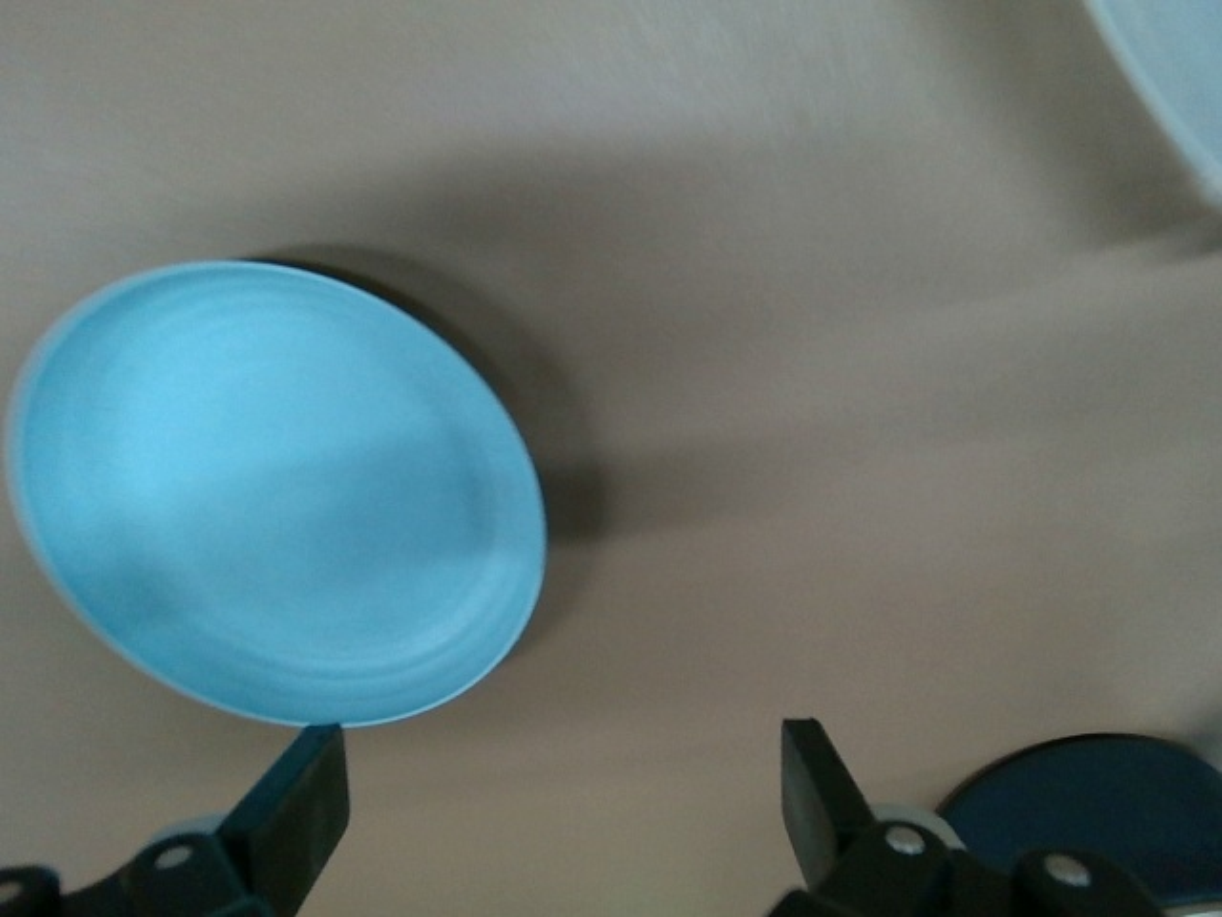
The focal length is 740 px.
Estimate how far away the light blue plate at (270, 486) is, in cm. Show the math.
Real span ≈ 20.4 cm
Opposite edges: (28, 368), (528, 619)
Apparent span = √((528 − 28)² + (619 − 368)²) = 559 px
Distance = focal length × real span ÷ apparent span = 740 × 20.4 ÷ 559 = 27.0 cm
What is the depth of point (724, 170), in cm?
24.5
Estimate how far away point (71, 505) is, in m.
0.288
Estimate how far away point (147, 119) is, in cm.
24.1
